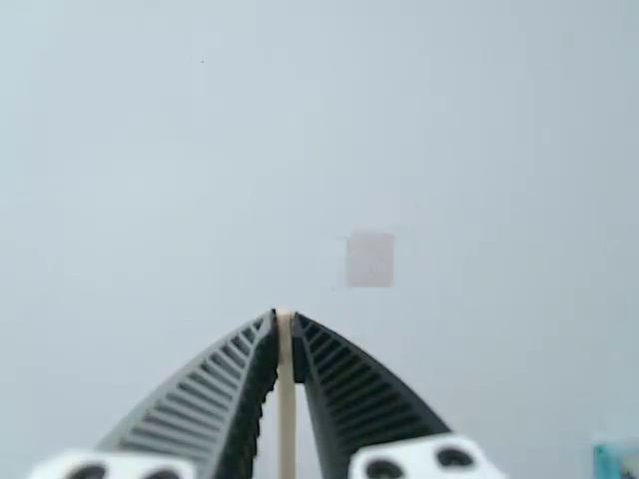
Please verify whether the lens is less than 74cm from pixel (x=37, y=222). yes
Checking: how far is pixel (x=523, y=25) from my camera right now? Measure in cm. 39.0cm
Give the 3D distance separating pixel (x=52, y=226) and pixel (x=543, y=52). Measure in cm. 44.0cm
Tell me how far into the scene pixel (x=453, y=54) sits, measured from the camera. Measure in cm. 38.8cm
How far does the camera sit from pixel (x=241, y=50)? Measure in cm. 37.4cm
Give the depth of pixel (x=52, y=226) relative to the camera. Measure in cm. 37.4cm
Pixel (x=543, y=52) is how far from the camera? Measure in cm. 39.4cm
